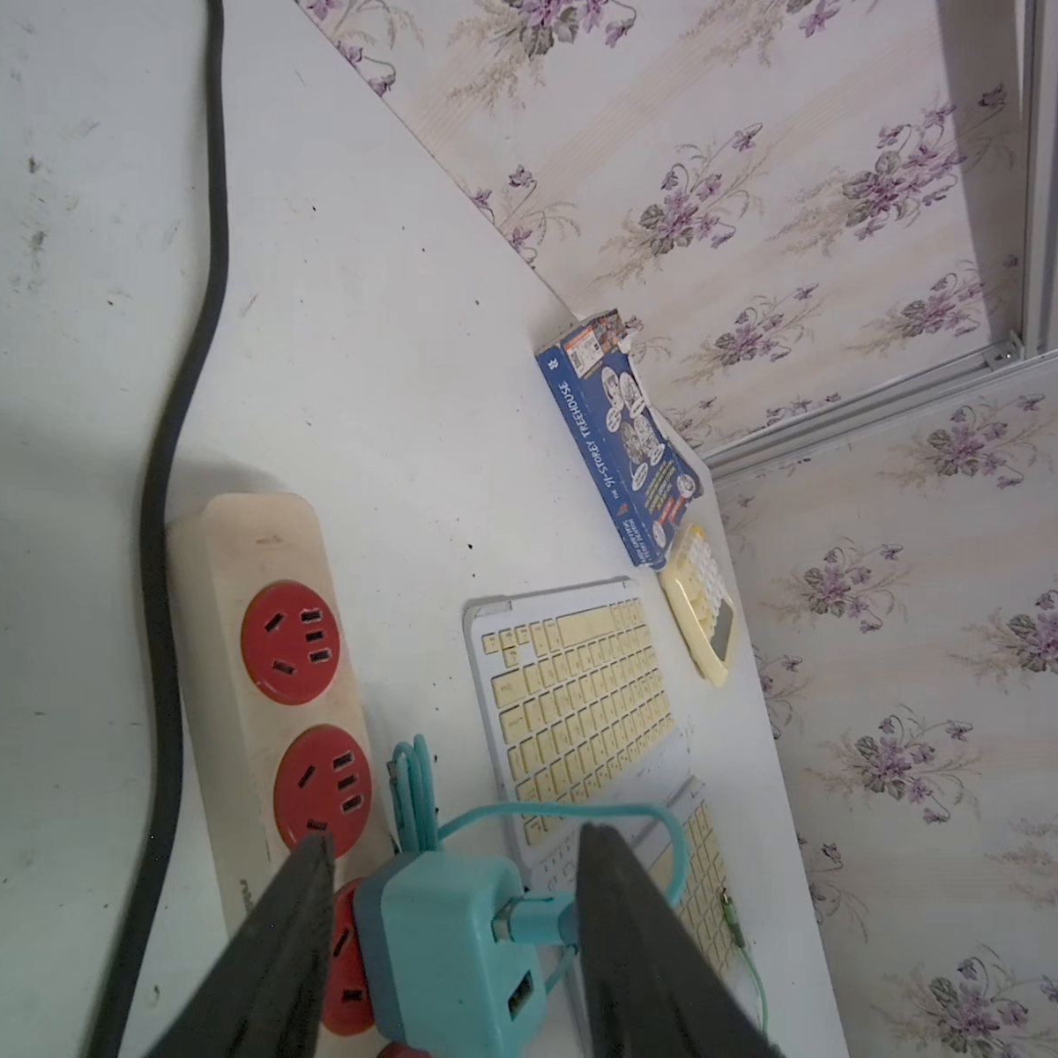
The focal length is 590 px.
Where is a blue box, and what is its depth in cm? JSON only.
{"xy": [647, 482], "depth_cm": 53.6}
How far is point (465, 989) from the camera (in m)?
0.154
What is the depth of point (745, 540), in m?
0.903
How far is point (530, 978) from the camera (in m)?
0.163
